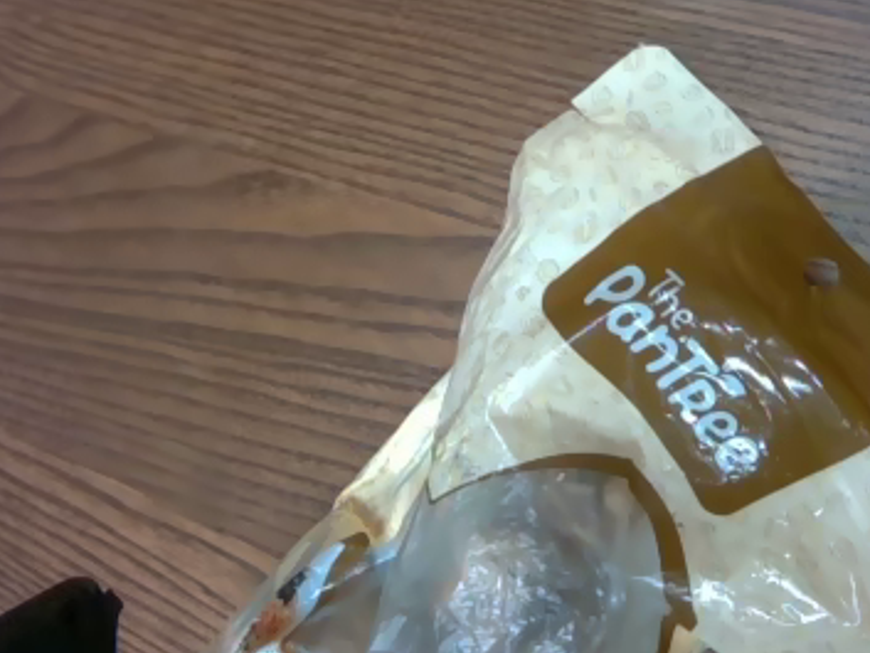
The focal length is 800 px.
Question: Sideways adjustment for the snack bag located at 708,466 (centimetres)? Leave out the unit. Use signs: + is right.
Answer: 3.6

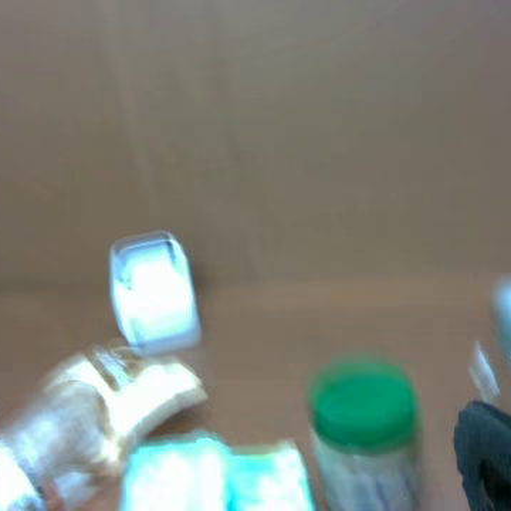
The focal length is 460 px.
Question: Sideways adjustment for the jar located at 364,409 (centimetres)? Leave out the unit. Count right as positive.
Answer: 7.2

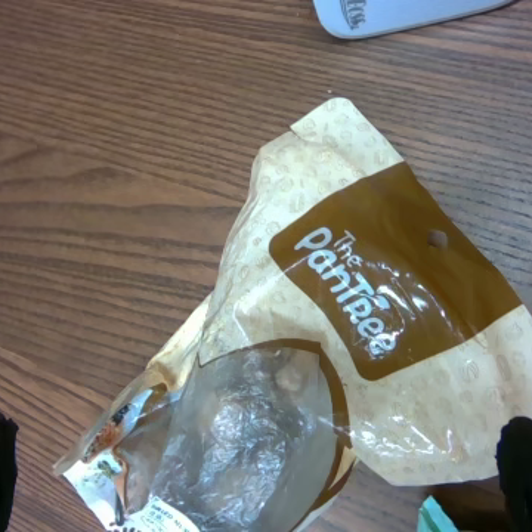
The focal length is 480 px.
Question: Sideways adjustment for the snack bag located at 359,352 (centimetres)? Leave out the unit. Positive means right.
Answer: 3.2

